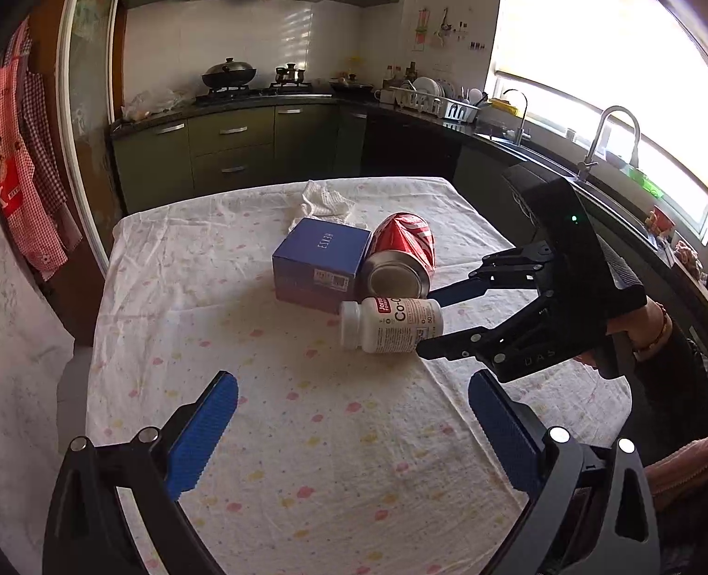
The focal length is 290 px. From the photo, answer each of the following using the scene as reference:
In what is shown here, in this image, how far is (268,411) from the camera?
0.628ft

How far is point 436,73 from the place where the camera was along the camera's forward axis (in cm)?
134.4

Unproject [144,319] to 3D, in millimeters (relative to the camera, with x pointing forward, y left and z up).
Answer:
(231, 212, -31)

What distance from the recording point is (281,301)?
0.28 m

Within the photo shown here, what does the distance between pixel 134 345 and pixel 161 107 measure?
5.174ft

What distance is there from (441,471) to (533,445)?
0.462 ft

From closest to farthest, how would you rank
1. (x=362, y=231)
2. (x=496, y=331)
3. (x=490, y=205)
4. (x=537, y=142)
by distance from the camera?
(x=496, y=331), (x=362, y=231), (x=490, y=205), (x=537, y=142)

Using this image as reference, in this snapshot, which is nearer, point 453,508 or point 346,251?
point 453,508

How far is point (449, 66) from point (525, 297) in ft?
5.46

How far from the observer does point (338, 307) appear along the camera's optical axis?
26.3 centimetres

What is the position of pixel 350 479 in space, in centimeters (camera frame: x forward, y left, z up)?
(16.1, 0.2, -13.0)

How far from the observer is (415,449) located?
0.18 metres

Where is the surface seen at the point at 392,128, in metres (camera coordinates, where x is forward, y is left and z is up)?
(1.183, -0.181, 0.746)

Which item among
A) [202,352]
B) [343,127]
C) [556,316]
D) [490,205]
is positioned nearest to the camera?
[556,316]

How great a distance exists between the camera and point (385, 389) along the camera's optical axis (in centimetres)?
21.9

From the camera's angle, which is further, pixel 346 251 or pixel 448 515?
pixel 346 251

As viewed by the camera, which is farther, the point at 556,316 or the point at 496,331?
the point at 496,331

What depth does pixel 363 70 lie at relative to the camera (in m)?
1.65

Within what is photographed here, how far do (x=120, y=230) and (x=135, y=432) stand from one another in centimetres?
31.0

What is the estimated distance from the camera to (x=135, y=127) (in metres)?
0.88

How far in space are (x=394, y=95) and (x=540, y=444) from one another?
1.75m

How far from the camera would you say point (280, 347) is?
0.24 m

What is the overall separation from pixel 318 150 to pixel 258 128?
1.316 ft
